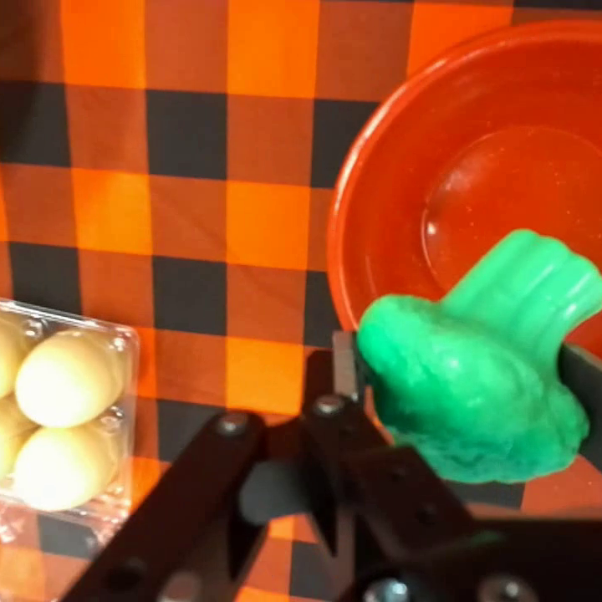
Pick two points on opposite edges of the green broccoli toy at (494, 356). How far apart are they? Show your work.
Real size ≈ 4.8 cm
Edge pixels: (458, 283), (553, 472)
Size in the image = sqrt((553 - 458)^2 + (472 - 283)^2) = 212 px
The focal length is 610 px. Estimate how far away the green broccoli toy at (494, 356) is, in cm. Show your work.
Distance from the camera = focal length * real size / size in the image = 610 * 4.8 / 212 = 13.8 cm
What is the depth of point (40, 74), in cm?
29.5
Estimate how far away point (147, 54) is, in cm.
28.3
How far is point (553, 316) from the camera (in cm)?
14.4
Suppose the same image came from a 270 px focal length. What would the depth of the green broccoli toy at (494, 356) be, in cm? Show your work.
Distance from the camera = focal length * real size / size in the image = 270 * 4.8 / 212 = 6.1 cm
